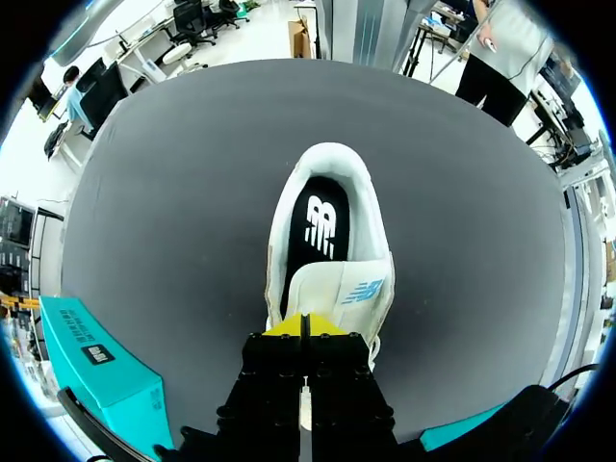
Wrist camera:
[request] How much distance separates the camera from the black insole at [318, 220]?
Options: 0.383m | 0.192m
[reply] 0.192m
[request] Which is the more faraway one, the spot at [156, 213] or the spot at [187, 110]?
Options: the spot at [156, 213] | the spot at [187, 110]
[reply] the spot at [187, 110]
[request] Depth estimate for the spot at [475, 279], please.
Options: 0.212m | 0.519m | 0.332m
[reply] 0.212m
